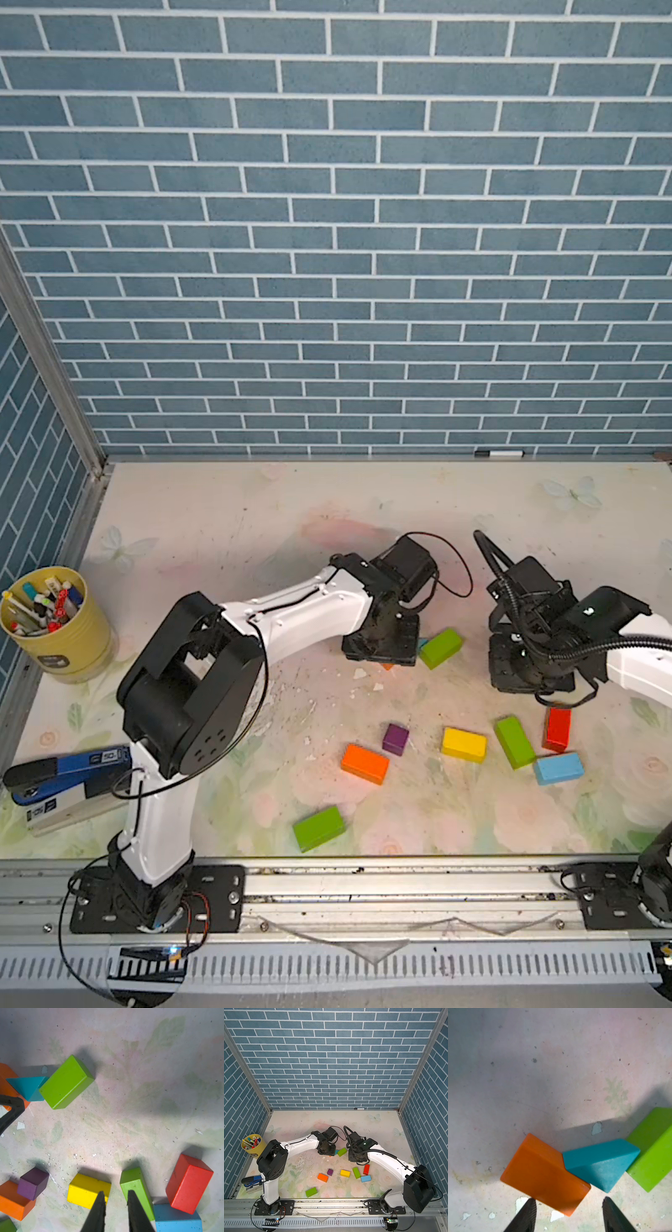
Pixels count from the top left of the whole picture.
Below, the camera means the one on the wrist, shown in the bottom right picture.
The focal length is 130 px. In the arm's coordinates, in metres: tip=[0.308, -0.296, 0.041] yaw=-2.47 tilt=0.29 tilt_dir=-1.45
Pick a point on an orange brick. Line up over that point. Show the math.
Orange brick: at (543, 1172)
Where the gripper would land: (570, 1195)
Gap right in the picture ≈ -0.019 m
Gap up in the picture ≈ 0.023 m
Picture right, in the arm's axes = (cos(yaw), sin(yaw)) = (cos(-2.47), sin(-2.47)) = (-0.783, -0.622)
Picture up, in the arm's axes = (-sin(yaw), cos(yaw)) = (0.622, -0.783)
Move = gap right · picture right + gap up · picture up = -0.019 · (-0.783, -0.622) + 0.023 · (0.622, -0.783) = (0.029, -0.006) m
Goal = tip + move = (0.308, -0.296) + (0.029, -0.006) = (0.337, -0.302) m
Length of the move = √(0.029² + (-0.006)²) = 0.030 m
Lined up to begin with (within 0.02 m)? 0.030 ≥ 0.02, so no
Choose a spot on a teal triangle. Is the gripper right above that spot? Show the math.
Teal triangle: at (599, 1163)
Where the gripper would land: (570, 1195)
Gap right in the picture ≈ 0.020 m
Gap up in the picture ≈ 0.025 m
Picture right, in the arm's axes = (cos(yaw), sin(yaw)) = (cos(-2.47), sin(-2.47)) = (-0.783, -0.622)
Picture up, in the arm's axes = (-sin(yaw), cos(yaw)) = (0.622, -0.783)
Move = gap right · picture right + gap up · picture up = 0.020 · (-0.783, -0.622) + 0.025 · (0.622, -0.783) = (0.000, -0.032) m
Goal = tip + move = (0.308, -0.296) + (0.000, -0.032) = (0.308, -0.328) m
Length of the move = √(0.000² + (-0.032)²) = 0.032 m
Lined up (within 0.02 m)? 0.032 ≥ 0.02, so no
